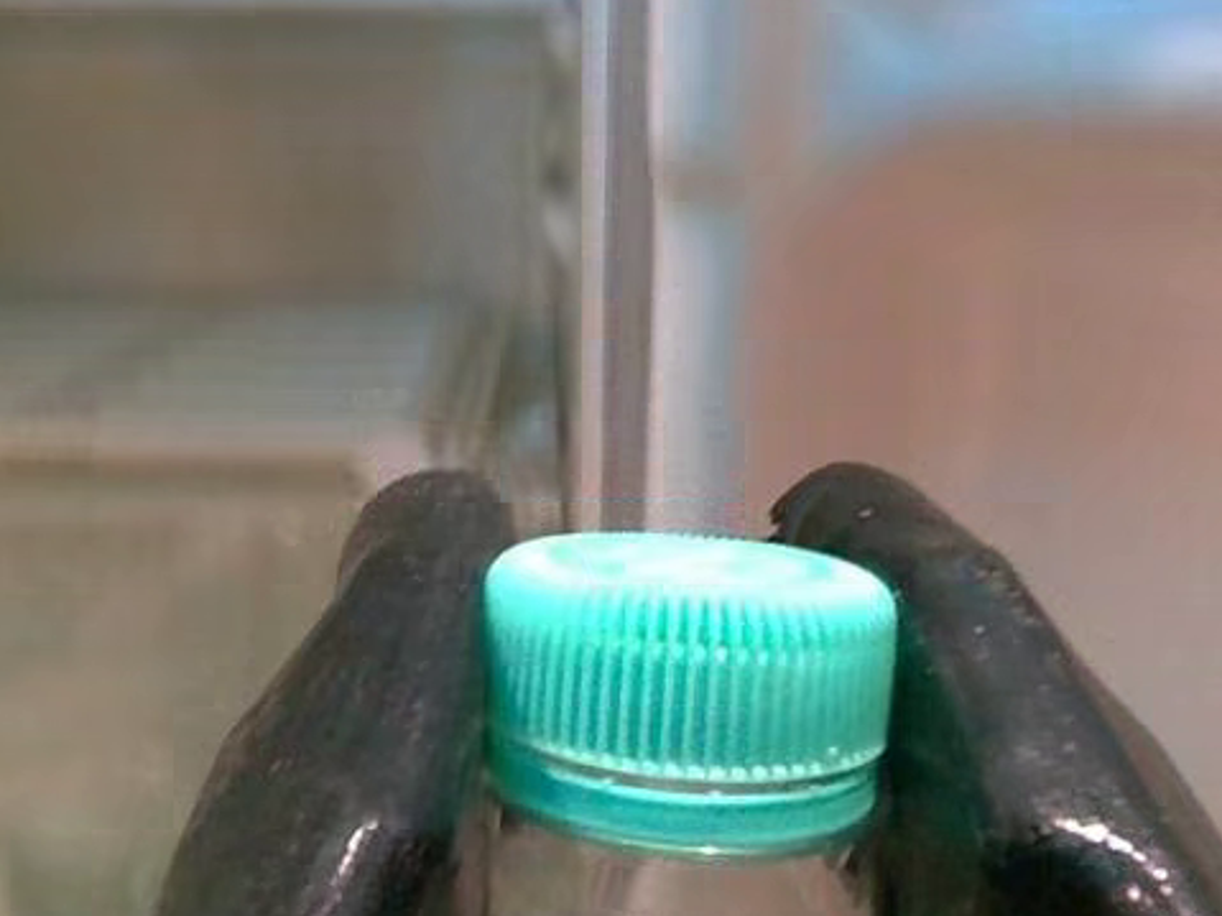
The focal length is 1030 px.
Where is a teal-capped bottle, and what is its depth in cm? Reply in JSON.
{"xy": [684, 692], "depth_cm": 6.5}
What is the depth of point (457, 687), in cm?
6.6
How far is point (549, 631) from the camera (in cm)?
6.8
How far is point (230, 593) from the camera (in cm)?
42.2
